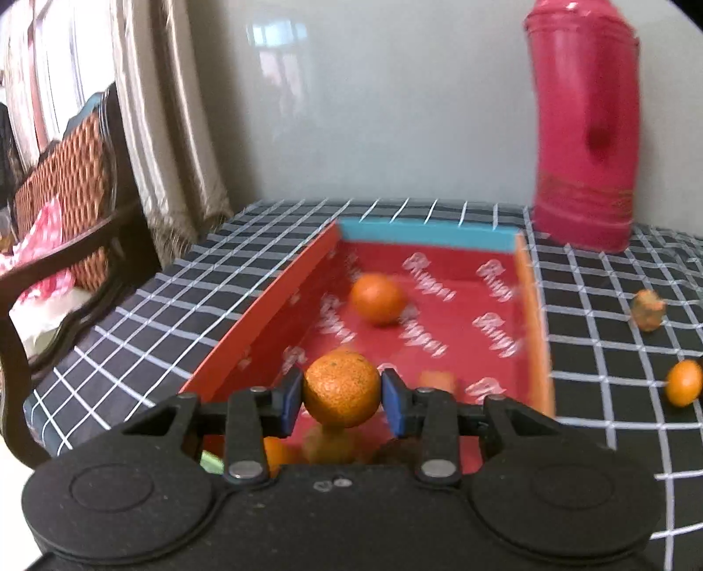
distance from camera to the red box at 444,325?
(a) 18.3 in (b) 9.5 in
(b) 9.5 in
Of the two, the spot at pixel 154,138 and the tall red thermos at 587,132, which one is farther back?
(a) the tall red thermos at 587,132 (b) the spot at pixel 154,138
(b) the spot at pixel 154,138
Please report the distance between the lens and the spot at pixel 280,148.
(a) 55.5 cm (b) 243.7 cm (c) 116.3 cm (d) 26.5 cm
(a) 55.5 cm
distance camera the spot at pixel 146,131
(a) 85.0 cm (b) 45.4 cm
(b) 45.4 cm
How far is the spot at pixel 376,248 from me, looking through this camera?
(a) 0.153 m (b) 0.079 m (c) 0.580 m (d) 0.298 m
(d) 0.298 m
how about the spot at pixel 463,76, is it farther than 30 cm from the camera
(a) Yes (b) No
(a) Yes
